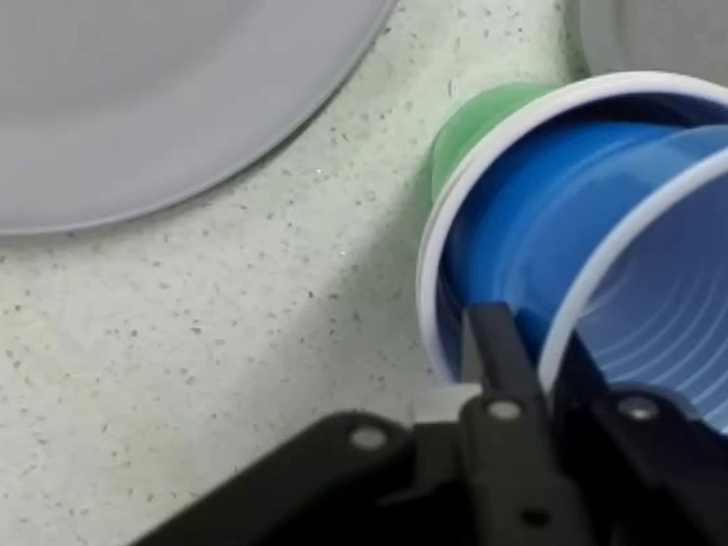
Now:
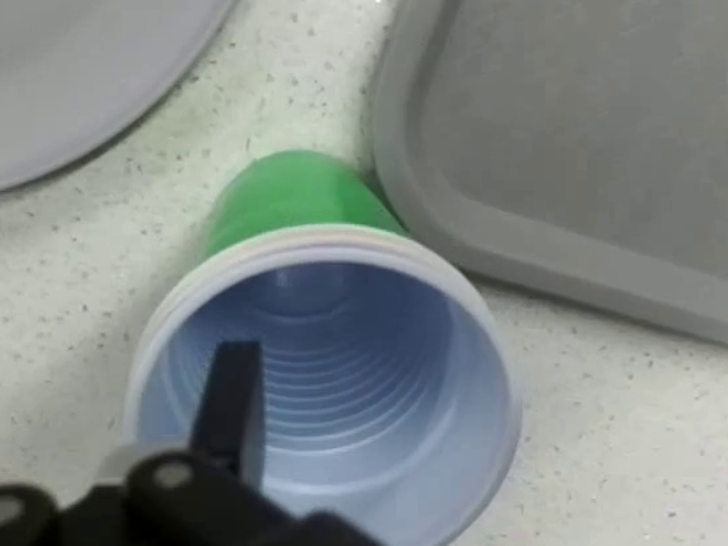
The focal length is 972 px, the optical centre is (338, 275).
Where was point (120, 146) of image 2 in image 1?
[322, 117]
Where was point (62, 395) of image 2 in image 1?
[300, 392]
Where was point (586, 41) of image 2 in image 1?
out of view
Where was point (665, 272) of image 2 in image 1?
out of view
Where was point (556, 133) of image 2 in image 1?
out of view
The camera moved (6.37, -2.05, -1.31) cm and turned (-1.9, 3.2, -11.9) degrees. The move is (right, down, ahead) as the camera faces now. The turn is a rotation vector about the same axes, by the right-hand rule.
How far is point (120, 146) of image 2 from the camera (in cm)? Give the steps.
In image 1: (322, 117)
Lens distortion: small
With the camera's turn undone = (322, 117) rotated by (1.9, -3.2, 11.9) degrees = (304, 78)
Parallax in x = 304 − 120 = 184 px
Pixels from centre = 304 − 338 = -34 px
Depth = (focal length × move right − pixels from centre × move ahead) / parallax = (972 × 6.37 − (-34) × (-1.31)) / 184 = (6191.64 − 44.54) / 184 = 6147.1 / 184 = 33.4 cm
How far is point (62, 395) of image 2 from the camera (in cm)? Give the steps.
In image 1: (300, 392)
Lens distortion: small
With the camera's turn undone = (300, 392) rotated by (1.9, -3.2, 11.9) degrees = (226, 344)
Parallax in x = 226 − 62 = 164 px
Pixels from centre = 226 − 338 = -112 px
Depth = (focal length × move right − pixels from centre × move ahead) / parallax = (972 × 6.37 − (-112) × (-1.31)) / 164 = (6191.64 − 146.72) / 164 = 6044.92 / 164 = 36.9 cm
